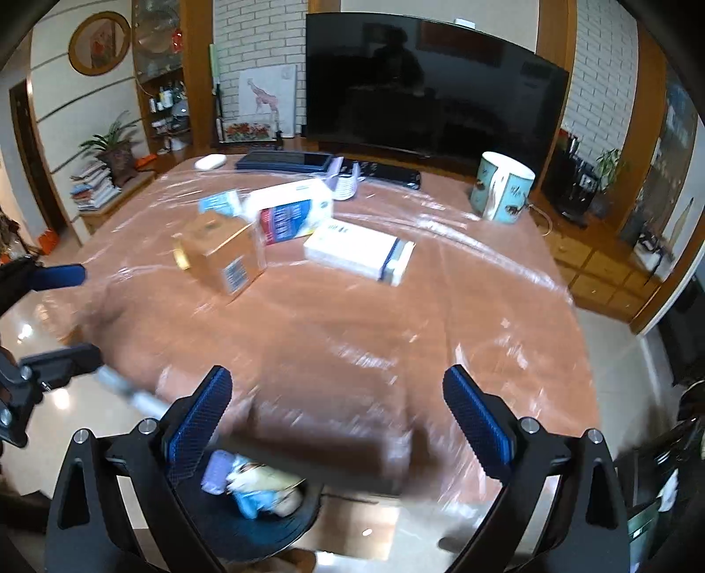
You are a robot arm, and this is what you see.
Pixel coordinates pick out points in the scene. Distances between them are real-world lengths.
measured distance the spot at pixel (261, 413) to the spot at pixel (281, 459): 3.5 centimetres
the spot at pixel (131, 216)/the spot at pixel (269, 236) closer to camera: the spot at pixel (269, 236)
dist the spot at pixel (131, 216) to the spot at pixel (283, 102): 148.0 centimetres
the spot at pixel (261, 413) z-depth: 16.4 centimetres
